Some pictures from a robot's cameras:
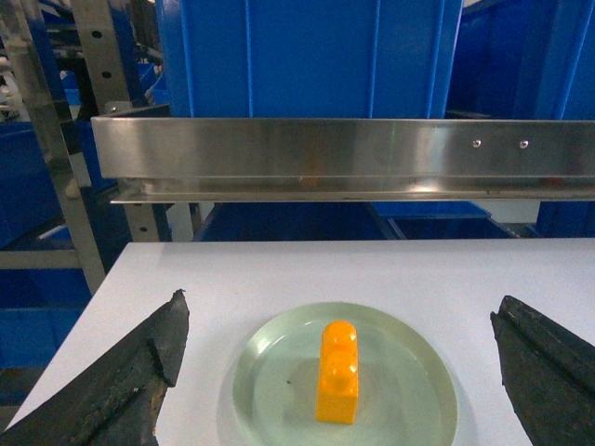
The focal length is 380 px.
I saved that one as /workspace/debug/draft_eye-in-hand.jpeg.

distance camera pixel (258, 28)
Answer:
38.5 cm or so.
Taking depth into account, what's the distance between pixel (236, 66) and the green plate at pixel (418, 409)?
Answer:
Roughly 37.4 cm in a straight line.
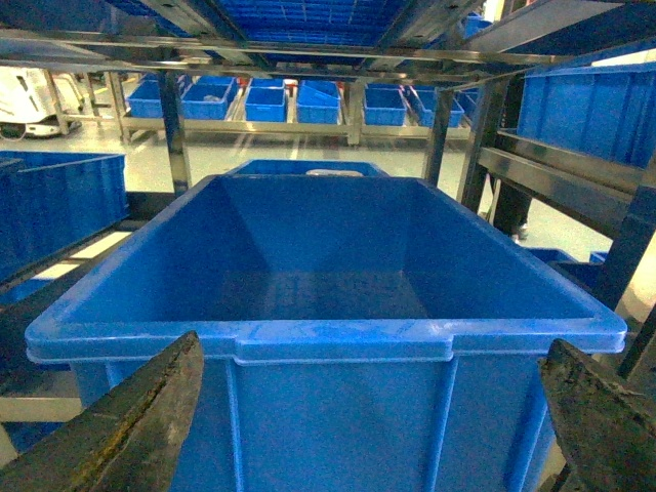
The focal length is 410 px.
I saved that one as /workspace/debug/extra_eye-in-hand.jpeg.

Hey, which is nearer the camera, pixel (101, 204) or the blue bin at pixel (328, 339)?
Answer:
Looks like the blue bin at pixel (328, 339).
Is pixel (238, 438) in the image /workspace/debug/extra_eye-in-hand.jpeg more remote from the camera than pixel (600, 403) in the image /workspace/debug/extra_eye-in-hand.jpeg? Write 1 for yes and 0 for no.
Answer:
1
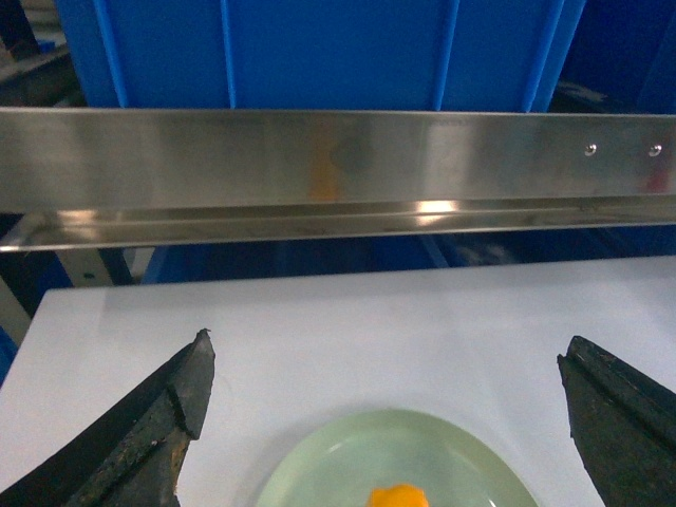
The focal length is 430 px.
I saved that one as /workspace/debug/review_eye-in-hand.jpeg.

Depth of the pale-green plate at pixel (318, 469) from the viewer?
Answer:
27.9 cm from the camera.
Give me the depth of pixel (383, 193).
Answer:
Roughly 32.5 cm from the viewpoint.
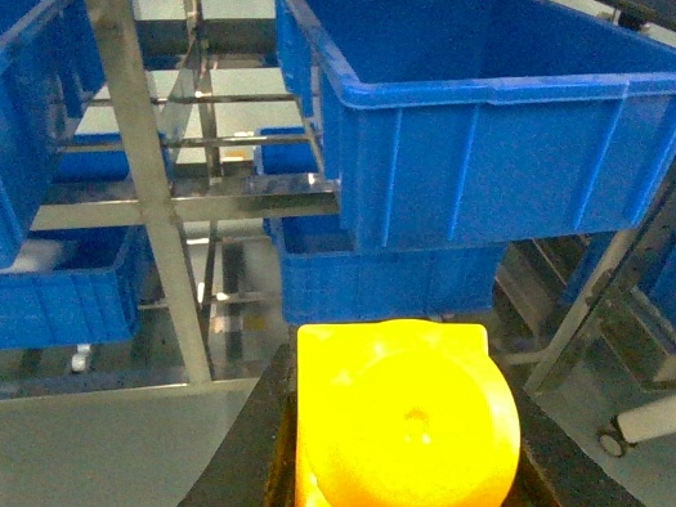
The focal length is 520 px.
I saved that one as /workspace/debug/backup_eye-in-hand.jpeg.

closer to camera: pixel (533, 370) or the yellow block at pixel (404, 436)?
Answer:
The yellow block at pixel (404, 436) is in front.
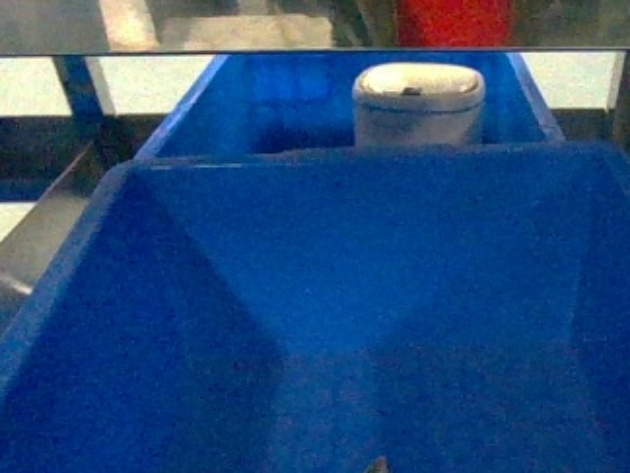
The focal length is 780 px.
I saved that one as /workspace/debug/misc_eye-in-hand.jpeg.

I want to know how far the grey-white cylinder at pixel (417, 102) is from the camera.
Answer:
78.8 cm.
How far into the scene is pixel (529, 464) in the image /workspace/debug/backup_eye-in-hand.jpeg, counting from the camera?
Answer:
It's about 7.6 cm away.
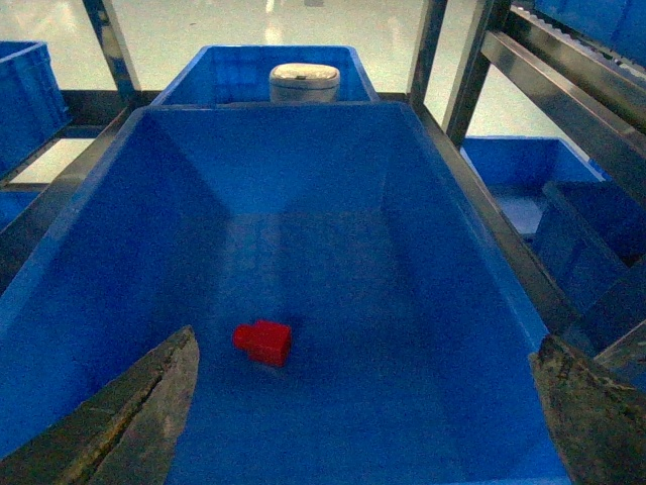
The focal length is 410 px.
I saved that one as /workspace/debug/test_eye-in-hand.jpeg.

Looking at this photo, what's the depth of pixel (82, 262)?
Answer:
It's roughly 33.8 cm from the lens.
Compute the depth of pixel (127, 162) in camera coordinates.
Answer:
Looks like 44.1 cm.
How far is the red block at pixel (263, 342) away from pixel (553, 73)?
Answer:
It's about 59.1 cm.
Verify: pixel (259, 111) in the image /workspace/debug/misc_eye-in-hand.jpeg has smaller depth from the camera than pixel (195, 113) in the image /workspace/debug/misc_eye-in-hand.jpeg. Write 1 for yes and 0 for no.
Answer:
0
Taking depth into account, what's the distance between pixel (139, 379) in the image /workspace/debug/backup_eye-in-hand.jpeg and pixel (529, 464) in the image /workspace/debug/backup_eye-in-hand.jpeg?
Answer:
93.2 cm or so.
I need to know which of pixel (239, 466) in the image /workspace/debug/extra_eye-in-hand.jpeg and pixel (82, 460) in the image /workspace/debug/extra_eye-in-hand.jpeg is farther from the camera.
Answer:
Pixel (239, 466) in the image /workspace/debug/extra_eye-in-hand.jpeg is the more distant one.
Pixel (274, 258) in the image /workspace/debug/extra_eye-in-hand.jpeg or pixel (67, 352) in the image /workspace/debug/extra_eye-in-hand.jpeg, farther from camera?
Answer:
Pixel (274, 258) in the image /workspace/debug/extra_eye-in-hand.jpeg sits farther back.
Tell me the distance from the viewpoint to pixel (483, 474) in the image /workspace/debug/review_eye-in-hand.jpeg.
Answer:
Roughly 28.5 cm.
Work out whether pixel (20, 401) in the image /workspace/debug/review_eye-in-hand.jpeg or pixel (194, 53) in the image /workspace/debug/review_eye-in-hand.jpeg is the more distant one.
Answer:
Pixel (20, 401) in the image /workspace/debug/review_eye-in-hand.jpeg is the more distant one.
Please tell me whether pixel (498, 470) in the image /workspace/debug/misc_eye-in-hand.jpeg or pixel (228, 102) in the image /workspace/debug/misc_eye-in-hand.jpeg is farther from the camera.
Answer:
Pixel (228, 102) in the image /workspace/debug/misc_eye-in-hand.jpeg is deeper.
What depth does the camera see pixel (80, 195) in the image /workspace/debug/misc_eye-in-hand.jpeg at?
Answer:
About 93.7 cm.
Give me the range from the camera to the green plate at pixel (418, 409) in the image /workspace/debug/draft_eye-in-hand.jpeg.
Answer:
It's 30.5 cm away.
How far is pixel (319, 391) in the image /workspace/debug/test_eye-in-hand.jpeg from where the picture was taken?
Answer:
I'd estimate 40.4 cm.
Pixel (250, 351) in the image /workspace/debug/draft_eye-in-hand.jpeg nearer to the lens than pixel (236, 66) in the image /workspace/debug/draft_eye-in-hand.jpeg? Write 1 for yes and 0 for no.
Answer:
1
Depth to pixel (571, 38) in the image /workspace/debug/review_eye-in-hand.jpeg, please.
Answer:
Close to 27.5 cm.
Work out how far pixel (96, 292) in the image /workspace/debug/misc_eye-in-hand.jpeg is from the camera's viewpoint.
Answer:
It's roughly 47.4 cm from the lens.
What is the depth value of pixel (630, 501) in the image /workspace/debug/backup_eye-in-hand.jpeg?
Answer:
I'd say 6.6 cm.
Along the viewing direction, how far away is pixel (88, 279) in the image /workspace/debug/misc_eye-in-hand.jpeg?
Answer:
I'd say 47.0 cm.
